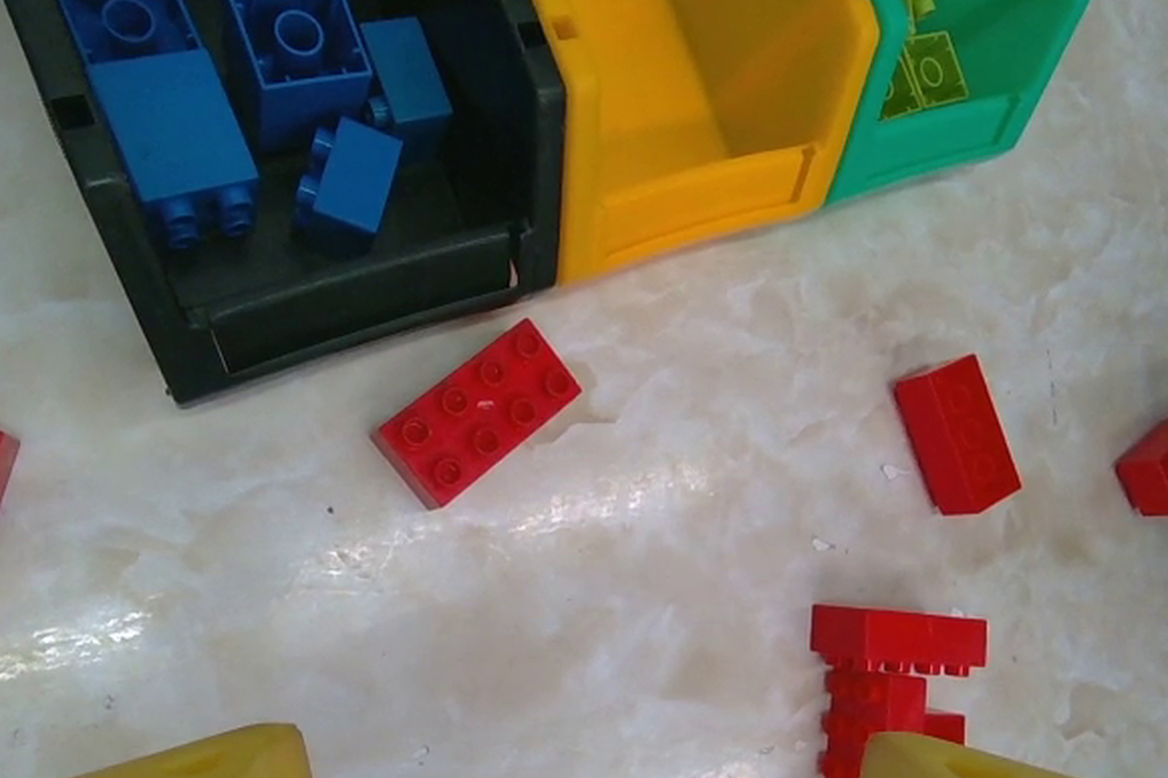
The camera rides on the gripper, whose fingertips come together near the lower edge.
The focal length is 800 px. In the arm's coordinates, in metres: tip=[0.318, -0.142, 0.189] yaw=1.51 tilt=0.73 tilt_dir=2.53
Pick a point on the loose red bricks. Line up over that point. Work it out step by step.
Loose red bricks: pixel (478, 412)
Going straight down, the gripper lands at: (351, 660)
Offset right in the image ≈ 0.033 m
Offset up in the image ≈ 0.079 m
Image right, in the arm's axes = (cos(yaw), sin(yaw)) = (cos(1.51), sin(1.51)) = (0.061, 0.998)
Image up, in the arm's axes = (-sin(yaw), cos(yaw)) = (-0.998, 0.061)
Move = offset right × image right + offset up × image up = 0.033 × (0.061, 0.998) + 0.079 × (-0.998, 0.061) = (-0.077, 0.038) m
Target = tip + move = (0.318, -0.142) + (-0.077, 0.038) = (0.241, -0.104) m
Length of the move = √((-0.077)² + 0.038²) = 0.086 m
Already lined up (within 0.02 m)? 0.086 ≥ 0.02, so no
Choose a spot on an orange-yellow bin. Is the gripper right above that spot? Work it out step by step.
Orange-yellow bin: pixel (693, 194)
Going straight down, the gripper lands at: (351, 660)
Offset right in the image ≈ 0.099 m
Offset up in the image ≈ 0.155 m
Image right, in the arm's axes = (cos(yaw), sin(yaw)) = (cos(1.51), sin(1.51)) = (0.061, 0.998)
Image up, in the arm's axes = (-sin(yaw), cos(yaw)) = (-0.998, 0.061)
Move = offset right × image right + offset up × image up = 0.099 × (0.061, 0.998) + 0.155 × (-0.998, 0.061) = (-0.149, 0.108) m
Target = tip + move = (0.318, -0.142) + (-0.149, 0.108) = (0.169, -0.034) m
Length of the move = √((-0.149)² + 0.108²) = 0.184 m
Lined up (within 0.02 m)? 0.184 ≥ 0.02, so no
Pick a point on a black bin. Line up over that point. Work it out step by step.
Black bin: pixel (351, 315)
Going straight down, the gripper lands at: (351, 660)
Offset right in the image ≈ -0.010 m
Offset up in the image ≈ 0.100 m
Image right, in the arm's axes = (cos(yaw), sin(yaw)) = (cos(1.51), sin(1.51)) = (0.061, 0.998)
Image up, in the arm's axes = (-sin(yaw), cos(yaw)) = (-0.998, 0.061)
Move = offset right × image right + offset up × image up = -0.010 × (0.061, 0.998) + 0.100 × (-0.998, 0.061) = (-0.100, -0.004) m
Target = tip + move = (0.318, -0.142) + (-0.100, -0.004) = (0.218, -0.146) m
Length of the move = √((-0.100)² + (-0.004)²) = 0.100 m
Already lined up (within 0.02 m)? 0.100 ≥ 0.02, so no
